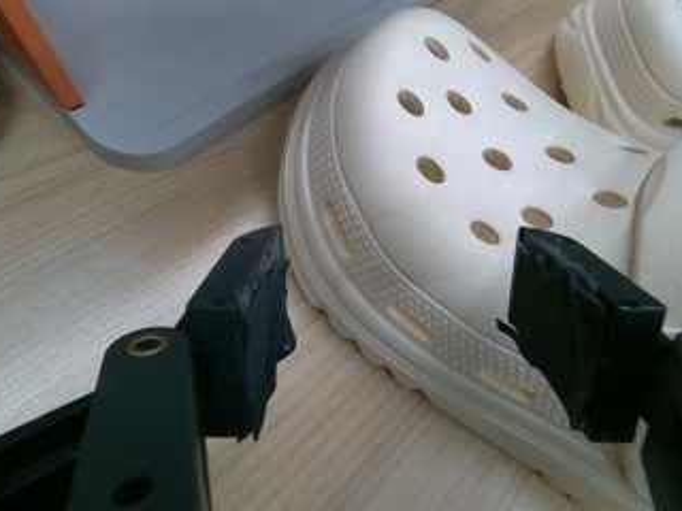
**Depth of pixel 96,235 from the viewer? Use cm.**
16.5 centimeters

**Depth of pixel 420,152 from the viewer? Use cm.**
13.7 centimeters

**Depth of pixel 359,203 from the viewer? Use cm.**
14.0 centimeters

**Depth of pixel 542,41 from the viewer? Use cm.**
27.0 centimeters

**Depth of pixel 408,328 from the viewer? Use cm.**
15.1 centimeters

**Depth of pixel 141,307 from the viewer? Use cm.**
16.1 centimeters

